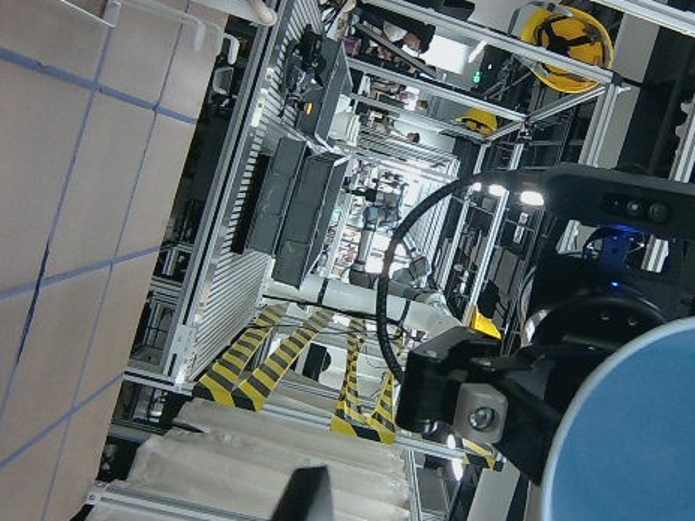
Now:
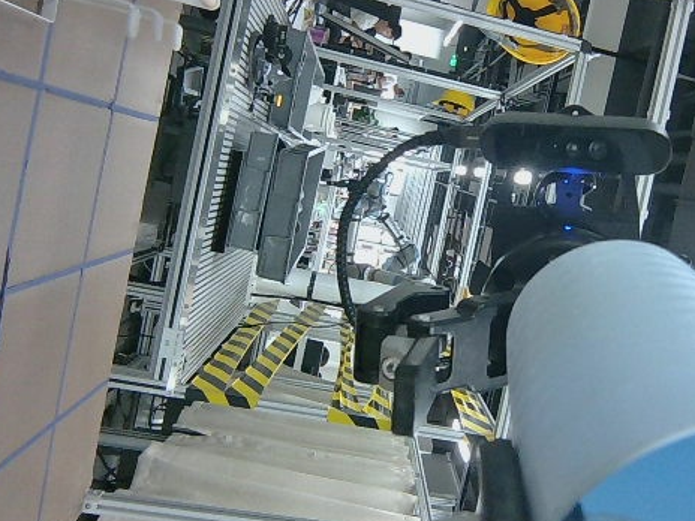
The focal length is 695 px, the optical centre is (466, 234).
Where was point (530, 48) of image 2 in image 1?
[562, 77]
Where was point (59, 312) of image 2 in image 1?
[87, 305]
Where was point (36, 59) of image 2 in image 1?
[94, 60]
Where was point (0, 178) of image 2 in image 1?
[49, 174]
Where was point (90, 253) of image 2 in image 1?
[121, 249]
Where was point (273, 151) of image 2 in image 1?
[299, 158]
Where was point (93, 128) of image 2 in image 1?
[137, 127]
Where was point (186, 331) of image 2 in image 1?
[199, 329]
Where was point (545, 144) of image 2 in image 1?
[606, 200]
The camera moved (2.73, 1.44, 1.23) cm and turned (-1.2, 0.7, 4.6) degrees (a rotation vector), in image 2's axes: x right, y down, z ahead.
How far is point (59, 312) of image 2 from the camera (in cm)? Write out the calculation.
Same point in image 1: (87, 305)
Lens distortion: small
Without the rotation = (87, 305) rotated by (1.2, -0.7, -4.6) degrees = (83, 321)
Parallax in x = 83 − 59 = 24 px
Pixels from centre = 83 − 466 = -383 px
Depth = (focal length × move right − pixels from centre × move ahead) ÷ parallax = (695 × 2.73 − (-383) × 1.23) ÷ 24 = (1897.35 − (-471.09)) ÷ 24 = 2368.44 ÷ 24 = 98.7 cm
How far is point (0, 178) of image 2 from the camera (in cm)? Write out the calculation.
Same point in image 1: (49, 174)
Lens distortion: small
Without the rotation = (49, 174) rotated by (1.2, -0.7, -4.6) degrees = (33, 193)
Parallax in x = 33 − 0 = 33 px
Pixels from centre = 33 − 466 = -433 px
Depth = (focal length × move right − pixels from centre × move ahead) ÷ parallax = (695 × 2.73 − (-433) × 1.23) ÷ 33 = (1897.35 − (-532.59)) ÷ 33 = 2429.94 ÷ 33 = 73.6 cm
